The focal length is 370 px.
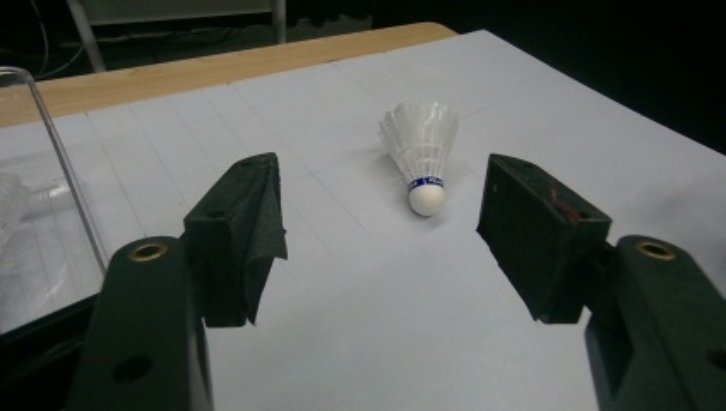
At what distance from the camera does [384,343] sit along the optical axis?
200 mm

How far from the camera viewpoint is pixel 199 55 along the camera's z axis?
1736 millimetres

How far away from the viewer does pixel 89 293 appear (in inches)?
7.68

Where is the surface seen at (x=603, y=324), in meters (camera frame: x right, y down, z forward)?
(0.047, 0.023, 0.072)

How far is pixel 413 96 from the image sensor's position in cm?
39.3

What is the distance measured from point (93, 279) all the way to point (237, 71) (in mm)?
287

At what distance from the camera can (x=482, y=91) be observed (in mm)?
425

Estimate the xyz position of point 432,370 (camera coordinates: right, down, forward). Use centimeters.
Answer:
(3.6, 8.6, 19.3)

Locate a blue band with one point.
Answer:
(425, 182)

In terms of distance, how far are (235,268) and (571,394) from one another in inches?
7.83

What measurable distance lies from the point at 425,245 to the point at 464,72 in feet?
0.935

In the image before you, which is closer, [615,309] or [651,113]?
[615,309]

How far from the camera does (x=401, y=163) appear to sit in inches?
10.98

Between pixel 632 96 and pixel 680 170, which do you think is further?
pixel 632 96

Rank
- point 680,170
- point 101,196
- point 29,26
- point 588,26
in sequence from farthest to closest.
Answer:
1. point 29,26
2. point 588,26
3. point 680,170
4. point 101,196

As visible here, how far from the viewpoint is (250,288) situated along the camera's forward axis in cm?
8.5

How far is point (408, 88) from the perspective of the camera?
1.328ft

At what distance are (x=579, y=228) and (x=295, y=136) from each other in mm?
270
